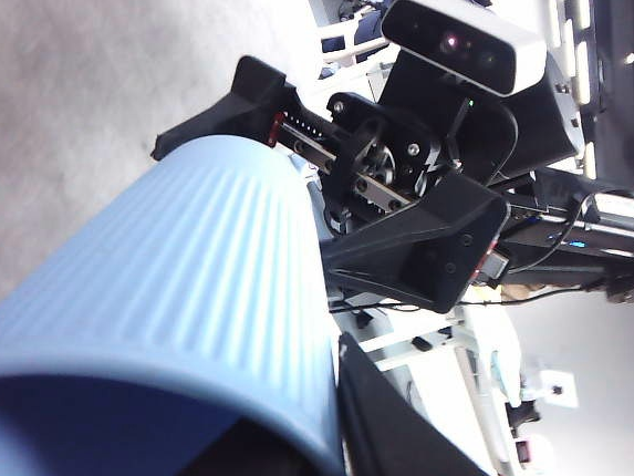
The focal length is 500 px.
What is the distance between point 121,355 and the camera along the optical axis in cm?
6.4

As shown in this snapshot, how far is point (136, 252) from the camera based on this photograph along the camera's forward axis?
8.6 cm

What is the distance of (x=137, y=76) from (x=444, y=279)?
0.877ft

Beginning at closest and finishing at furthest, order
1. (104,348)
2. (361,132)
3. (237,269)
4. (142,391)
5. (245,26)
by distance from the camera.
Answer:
(104,348) < (237,269) < (142,391) < (361,132) < (245,26)

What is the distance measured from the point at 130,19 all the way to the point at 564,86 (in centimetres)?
29.6

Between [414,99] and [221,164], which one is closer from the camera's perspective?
[221,164]

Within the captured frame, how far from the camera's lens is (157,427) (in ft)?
0.406

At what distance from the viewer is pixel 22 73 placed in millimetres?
274

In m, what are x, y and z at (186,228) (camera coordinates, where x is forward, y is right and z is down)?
(0.095, -0.024, -0.002)

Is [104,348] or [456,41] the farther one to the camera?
[456,41]

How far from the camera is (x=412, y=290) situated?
0.773 feet

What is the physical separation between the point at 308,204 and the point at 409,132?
10.7 centimetres

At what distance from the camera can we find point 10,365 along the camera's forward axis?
6.5 cm

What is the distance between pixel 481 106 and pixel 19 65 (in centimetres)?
24.2

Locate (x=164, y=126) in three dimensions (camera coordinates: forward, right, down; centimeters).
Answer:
(38.4, -11.6, -8.4)

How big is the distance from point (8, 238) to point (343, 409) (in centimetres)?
22.6

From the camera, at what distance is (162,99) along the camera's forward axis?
388mm

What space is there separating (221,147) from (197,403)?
69 millimetres

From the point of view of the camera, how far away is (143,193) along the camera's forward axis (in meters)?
0.113

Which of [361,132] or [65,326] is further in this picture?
[361,132]

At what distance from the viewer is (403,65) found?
9.46 inches

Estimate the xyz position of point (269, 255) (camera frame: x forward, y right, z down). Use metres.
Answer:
(0.098, -0.009, 0.003)

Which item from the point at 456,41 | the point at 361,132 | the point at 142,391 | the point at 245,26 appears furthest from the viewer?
the point at 245,26
